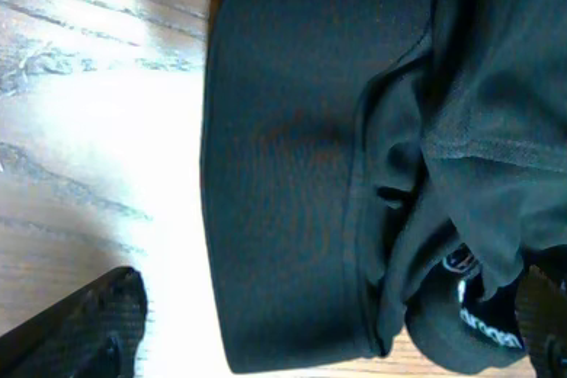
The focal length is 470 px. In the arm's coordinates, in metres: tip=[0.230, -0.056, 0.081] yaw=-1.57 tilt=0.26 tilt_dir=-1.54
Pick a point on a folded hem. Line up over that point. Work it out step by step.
Folded hem: at (287, 151)
Where the gripper would land: (272, 119)
Error right in the image ≈ 0.004 m
Error up in the image ≈ -0.012 m
Image right, in the arm's axes = (cos(yaw), sin(yaw)) = (cos(-1.57), sin(-1.57)) = (0.001, -1.000)
Image up, in the arm's axes = (-sin(yaw), cos(yaw)) = (1.000, 0.001)
Move = error right × image right + error up × image up = 0.004 × (0.001, -1.000) + (-0.012) × (1.000, 0.001) = (-0.012, -0.004) m
Goal = tip + move = (0.230, -0.056) + (-0.012, -0.004) = (0.218, -0.060) m
Distance to move = √((-0.012)² + (-0.004)²) = 0.013 m
Lined up to begin with (within 0.02 m)? 0.013 < 0.02, so yes
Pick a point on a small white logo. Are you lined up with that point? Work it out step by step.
Small white logo: at (483, 326)
Where the gripper would land: (272, 119)
Error right in the image ≈ 0.085 m
Error up in the image ≈ -0.098 m
Image right, in the arm's axes = (cos(yaw), sin(yaw)) = (cos(-1.57), sin(-1.57)) = (0.001, -1.000)
Image up, in the arm's axes = (-sin(yaw), cos(yaw)) = (1.000, 0.001)
Move = error right × image right + error up × image up = 0.085 × (0.001, -1.000) + (-0.098) × (1.000, 0.001) = (-0.098, -0.085) m
Goal = tip + move = (0.230, -0.056) + (-0.098, -0.085) = (0.132, -0.141) m
Distance to move = √((-0.098)² + (-0.085)²) = 0.130 m
Lined up (within 0.02 m)? 0.130 ≥ 0.02, so no
